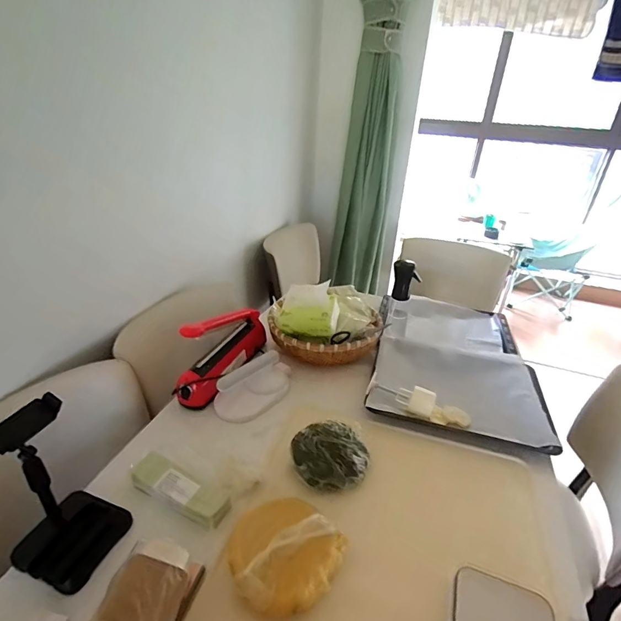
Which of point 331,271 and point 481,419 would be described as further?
point 331,271

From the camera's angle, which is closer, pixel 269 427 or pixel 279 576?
pixel 279 576

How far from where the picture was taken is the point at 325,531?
1.832 ft

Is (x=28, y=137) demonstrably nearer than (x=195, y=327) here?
Yes

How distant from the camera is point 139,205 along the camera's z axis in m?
1.024

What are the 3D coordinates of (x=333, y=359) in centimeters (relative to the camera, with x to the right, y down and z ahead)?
(5.6, 11.9, 93.7)

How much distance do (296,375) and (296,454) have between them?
0.273m

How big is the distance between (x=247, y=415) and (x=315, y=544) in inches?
13.62

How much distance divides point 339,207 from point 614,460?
1.451 m

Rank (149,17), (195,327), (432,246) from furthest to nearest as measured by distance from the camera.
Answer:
(432,246), (149,17), (195,327)

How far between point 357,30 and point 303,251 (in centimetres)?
109.5

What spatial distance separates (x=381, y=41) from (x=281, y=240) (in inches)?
35.73

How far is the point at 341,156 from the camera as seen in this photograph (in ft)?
6.568

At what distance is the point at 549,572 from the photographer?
56.7cm

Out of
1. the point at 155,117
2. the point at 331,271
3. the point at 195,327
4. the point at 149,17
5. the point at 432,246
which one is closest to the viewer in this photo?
the point at 195,327

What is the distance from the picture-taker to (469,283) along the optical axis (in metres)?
1.693

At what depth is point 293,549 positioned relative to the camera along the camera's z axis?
538 millimetres

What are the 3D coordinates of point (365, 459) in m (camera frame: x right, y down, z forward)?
(0.098, 0.265, 0.688)

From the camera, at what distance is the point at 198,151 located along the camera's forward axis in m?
1.261

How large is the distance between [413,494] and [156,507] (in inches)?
17.36

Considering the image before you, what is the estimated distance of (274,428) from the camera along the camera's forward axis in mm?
806

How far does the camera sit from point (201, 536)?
60.5 centimetres

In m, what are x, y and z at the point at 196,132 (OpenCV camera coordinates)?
(-0.363, -0.567, 1.228)
